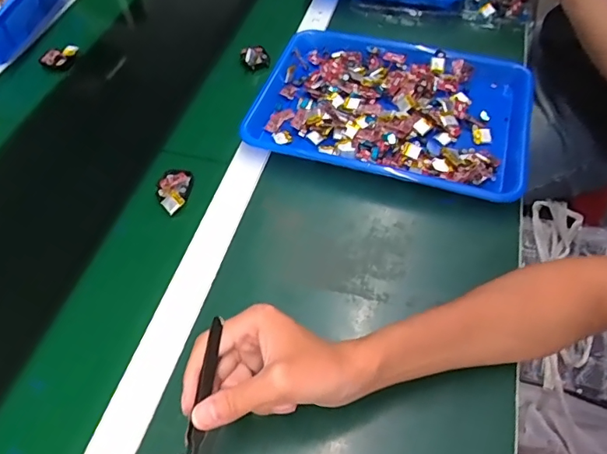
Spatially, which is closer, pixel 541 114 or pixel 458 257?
pixel 458 257

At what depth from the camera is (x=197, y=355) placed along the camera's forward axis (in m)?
0.358

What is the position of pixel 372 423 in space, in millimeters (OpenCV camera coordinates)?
(57, 164, 407)

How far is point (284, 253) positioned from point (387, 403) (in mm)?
177

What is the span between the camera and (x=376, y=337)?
378mm

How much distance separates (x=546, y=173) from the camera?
2.864 feet

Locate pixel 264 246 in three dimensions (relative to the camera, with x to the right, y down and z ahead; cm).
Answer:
(-4.1, 2.0, 50.3)

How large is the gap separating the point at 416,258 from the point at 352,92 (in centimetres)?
25.4

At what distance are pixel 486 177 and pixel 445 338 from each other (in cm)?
22.4

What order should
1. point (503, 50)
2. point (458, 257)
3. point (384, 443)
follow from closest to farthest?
point (384, 443), point (458, 257), point (503, 50)

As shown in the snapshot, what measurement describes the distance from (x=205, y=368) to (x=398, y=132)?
1.206 feet

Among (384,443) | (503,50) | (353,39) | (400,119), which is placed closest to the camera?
(384,443)

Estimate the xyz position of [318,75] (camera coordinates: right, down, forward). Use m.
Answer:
(0.020, -0.204, 0.654)

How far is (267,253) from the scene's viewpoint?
1.641 ft

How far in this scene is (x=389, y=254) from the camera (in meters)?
0.509

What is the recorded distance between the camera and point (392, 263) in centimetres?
50.0

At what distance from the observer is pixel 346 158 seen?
21.75 inches

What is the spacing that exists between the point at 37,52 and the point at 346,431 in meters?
0.701

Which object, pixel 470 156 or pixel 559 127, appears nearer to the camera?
pixel 470 156

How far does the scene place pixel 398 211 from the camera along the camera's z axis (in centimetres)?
54.6

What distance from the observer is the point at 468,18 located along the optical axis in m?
0.758

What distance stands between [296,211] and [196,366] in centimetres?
23.0

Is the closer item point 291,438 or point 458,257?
point 291,438
